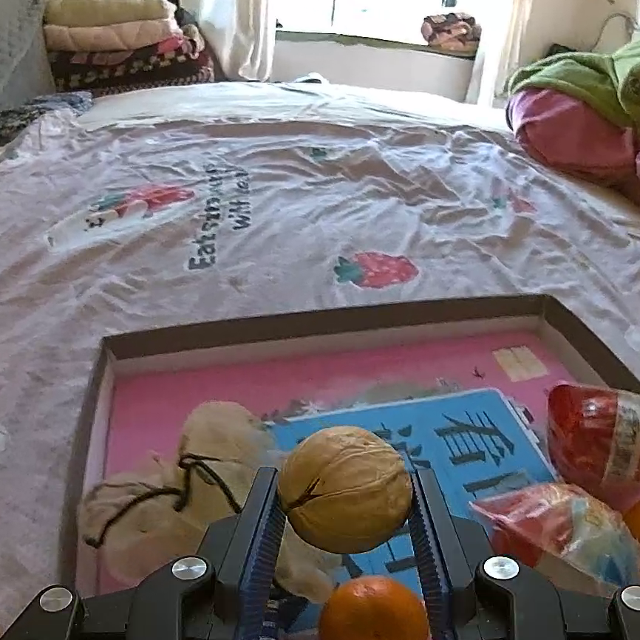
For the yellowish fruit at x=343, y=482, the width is 3.0cm.
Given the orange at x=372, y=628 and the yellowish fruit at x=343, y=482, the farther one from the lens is the orange.
